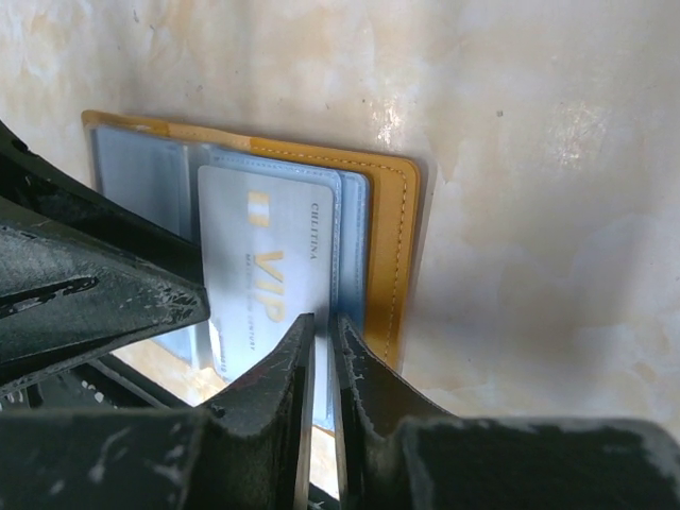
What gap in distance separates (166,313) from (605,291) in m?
0.125

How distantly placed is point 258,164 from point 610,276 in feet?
0.344

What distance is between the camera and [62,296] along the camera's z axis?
0.138 metres

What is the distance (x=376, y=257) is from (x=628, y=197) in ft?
0.217

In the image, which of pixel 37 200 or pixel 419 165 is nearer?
pixel 419 165

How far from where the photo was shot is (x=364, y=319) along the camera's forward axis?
14.6 centimetres

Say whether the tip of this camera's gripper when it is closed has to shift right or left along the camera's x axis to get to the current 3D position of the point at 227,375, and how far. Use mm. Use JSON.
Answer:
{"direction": "left", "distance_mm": 40}

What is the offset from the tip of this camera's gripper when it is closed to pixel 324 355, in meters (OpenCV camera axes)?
(0.000, 0.013, 0.007)

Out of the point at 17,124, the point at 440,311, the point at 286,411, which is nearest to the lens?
the point at 286,411

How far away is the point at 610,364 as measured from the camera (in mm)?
111

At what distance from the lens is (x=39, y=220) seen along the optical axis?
0.439ft

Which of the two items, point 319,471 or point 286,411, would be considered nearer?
point 286,411

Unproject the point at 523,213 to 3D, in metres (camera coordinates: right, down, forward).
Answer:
(0.046, -0.010, 0.114)

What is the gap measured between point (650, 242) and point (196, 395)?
200 millimetres

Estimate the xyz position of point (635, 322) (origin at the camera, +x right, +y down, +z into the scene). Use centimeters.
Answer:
(6.8, 1.6, 10.5)

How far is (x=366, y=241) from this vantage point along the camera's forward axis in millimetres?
137

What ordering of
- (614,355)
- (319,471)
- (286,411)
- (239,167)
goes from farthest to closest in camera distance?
1. (319,471)
2. (239,167)
3. (614,355)
4. (286,411)

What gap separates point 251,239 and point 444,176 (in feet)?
0.227

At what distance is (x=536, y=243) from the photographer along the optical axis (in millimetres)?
114

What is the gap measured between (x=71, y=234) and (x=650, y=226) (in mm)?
152

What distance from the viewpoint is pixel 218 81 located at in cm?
16.6

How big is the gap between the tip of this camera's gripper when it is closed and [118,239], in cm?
8.1

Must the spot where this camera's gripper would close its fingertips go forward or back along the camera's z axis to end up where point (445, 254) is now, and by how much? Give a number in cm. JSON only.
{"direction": "back", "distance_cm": 2.0}

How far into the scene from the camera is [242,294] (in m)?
0.167

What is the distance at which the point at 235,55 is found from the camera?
0.520ft

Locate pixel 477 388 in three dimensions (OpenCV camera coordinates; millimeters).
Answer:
(40, 39, 133)

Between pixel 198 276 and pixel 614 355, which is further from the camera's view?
pixel 198 276
